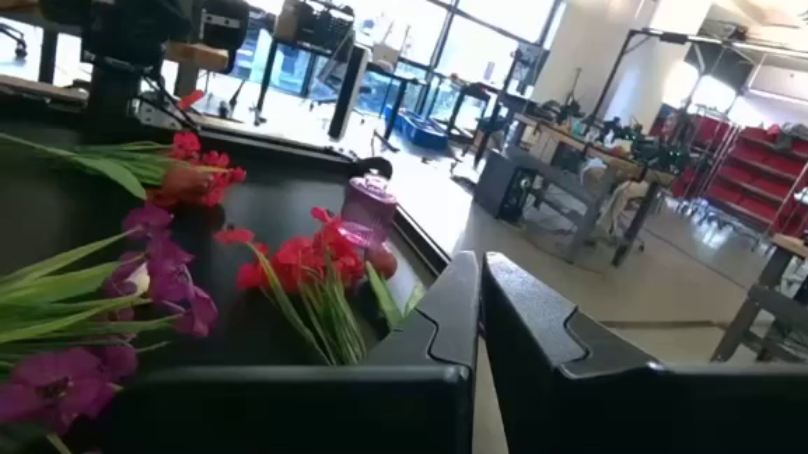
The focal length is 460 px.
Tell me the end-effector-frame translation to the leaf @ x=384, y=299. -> left 6.8 cm, down 18.4 cm, forward 27.1 cm
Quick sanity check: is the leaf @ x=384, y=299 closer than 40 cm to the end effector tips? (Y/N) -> Y
